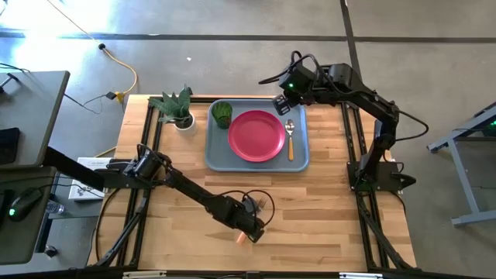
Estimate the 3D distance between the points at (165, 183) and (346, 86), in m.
0.518
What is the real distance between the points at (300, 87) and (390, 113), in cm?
23.4
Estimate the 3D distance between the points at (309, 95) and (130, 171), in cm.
66.6
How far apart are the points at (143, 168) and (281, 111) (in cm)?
42.0
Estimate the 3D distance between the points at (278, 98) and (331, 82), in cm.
17.9
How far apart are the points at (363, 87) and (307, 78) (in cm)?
13.3
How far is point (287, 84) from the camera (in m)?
0.600
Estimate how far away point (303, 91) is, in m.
0.604
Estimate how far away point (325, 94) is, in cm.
57.0
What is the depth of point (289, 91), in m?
0.738
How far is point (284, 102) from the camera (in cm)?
70.6
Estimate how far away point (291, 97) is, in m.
0.716
